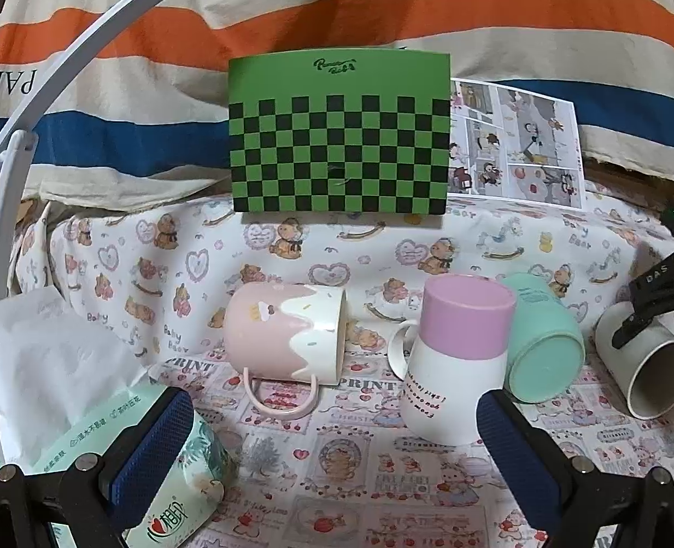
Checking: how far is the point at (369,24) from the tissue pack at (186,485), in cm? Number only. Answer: 44.3
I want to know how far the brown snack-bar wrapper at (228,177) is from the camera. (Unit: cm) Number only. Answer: brown snack-bar wrapper not found
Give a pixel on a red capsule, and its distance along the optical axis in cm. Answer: red capsule not visible
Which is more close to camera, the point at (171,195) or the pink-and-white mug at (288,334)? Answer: pink-and-white mug at (288,334)
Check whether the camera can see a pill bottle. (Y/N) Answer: N
